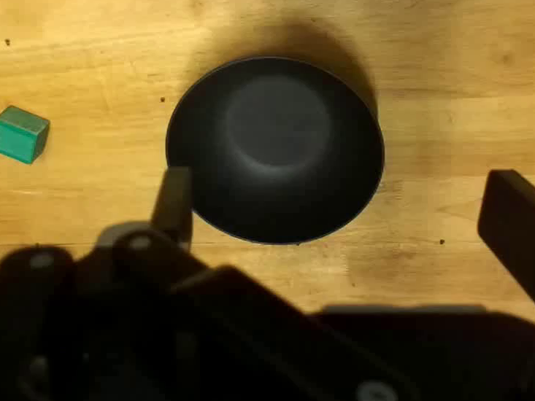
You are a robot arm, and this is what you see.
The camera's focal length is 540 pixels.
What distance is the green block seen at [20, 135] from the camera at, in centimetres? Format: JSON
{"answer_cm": 50.6}
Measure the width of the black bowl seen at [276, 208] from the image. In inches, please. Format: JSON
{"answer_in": 7.1}
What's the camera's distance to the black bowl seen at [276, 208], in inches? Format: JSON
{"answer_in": 19.9}
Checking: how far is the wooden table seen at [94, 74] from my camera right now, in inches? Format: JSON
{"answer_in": 19.6}
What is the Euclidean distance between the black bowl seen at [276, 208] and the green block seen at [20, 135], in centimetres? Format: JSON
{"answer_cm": 25.3}
